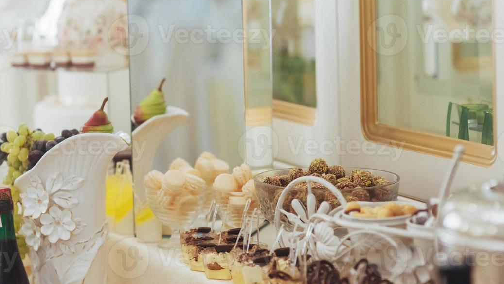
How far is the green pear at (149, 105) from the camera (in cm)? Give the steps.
Edge pixels: (165, 80), (132, 115)
Real size ≈ 8.9 cm
Size in the image = √((165 − 132)² + (115 − 80)²) = 48 px
Focal length ≈ 1890 px
Depth = focal length × real size / size in the image = 1890 × 8.9 / 48 = 350.4 cm
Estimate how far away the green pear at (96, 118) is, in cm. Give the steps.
Edge pixels: (107, 97), (107, 133)
Real size ≈ 6.5 cm
Size in the image = 133 − 97 = 36 px
Depth = focal length × real size / size in the image = 1890 × 6.5 / 36 = 341.2 cm
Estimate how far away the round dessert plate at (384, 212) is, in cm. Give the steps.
Edge pixels: (336, 213), (417, 212)
Real size ≈ 12.9 cm
Size in the image = √((417 − 336)² + (213 − 212)²) = 81 px
Depth = focal length × real size / size in the image = 1890 × 12.9 / 81 = 301.0 cm
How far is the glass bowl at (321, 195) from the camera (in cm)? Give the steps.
Edge pixels: (258, 205), (400, 177)
Real size ≈ 24.4 cm
Size in the image = √((400 − 258)² + (205 − 177)²) = 145 px
Depth = focal length × real size / size in the image = 1890 × 24.4 / 145 = 318.0 cm
